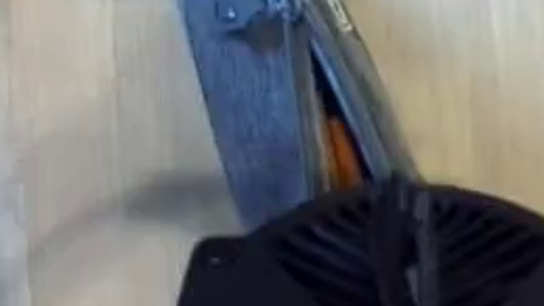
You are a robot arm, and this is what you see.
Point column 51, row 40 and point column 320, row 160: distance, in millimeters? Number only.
160
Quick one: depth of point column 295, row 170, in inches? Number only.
12.9
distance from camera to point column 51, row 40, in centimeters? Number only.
40.0
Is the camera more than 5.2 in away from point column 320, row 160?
Yes
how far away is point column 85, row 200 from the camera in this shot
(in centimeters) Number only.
39.9
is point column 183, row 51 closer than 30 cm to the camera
No
